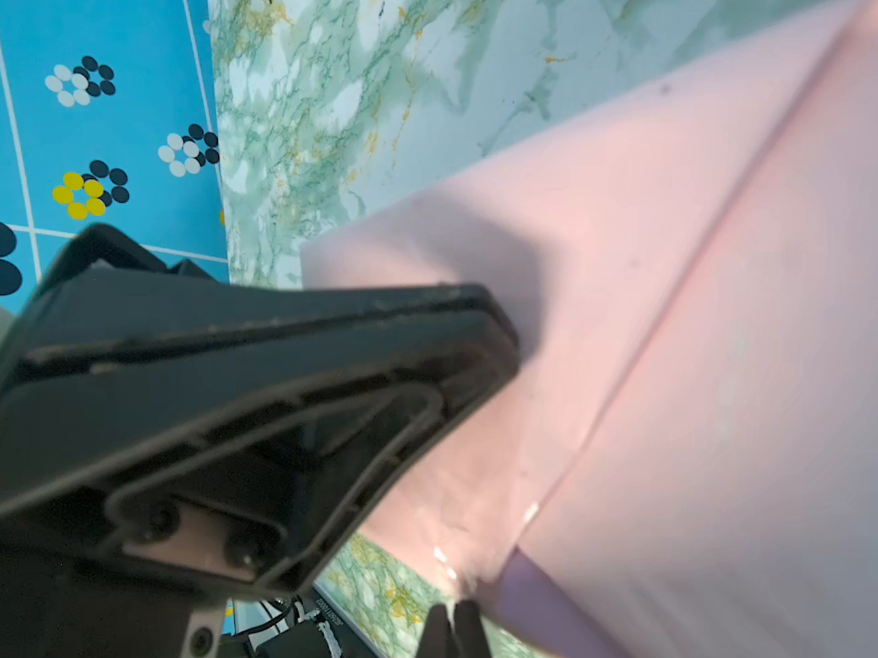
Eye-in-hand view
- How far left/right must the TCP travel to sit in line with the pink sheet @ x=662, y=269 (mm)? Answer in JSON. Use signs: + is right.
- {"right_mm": 25}
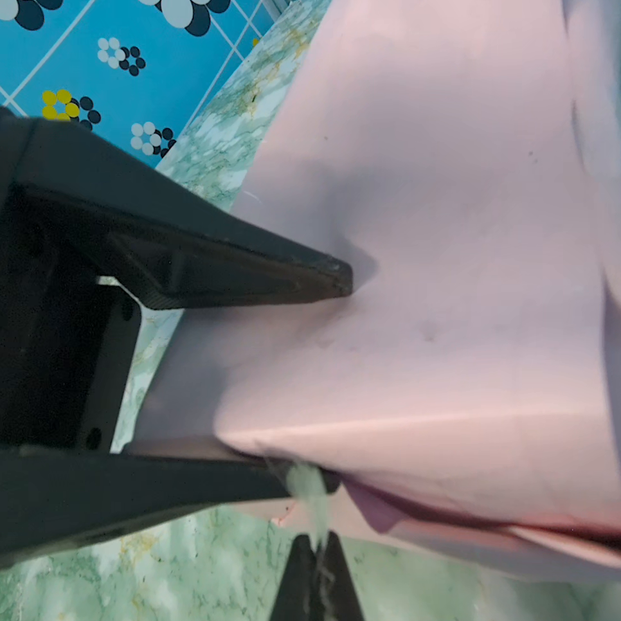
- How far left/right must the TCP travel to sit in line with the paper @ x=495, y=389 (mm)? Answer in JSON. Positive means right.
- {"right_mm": 29}
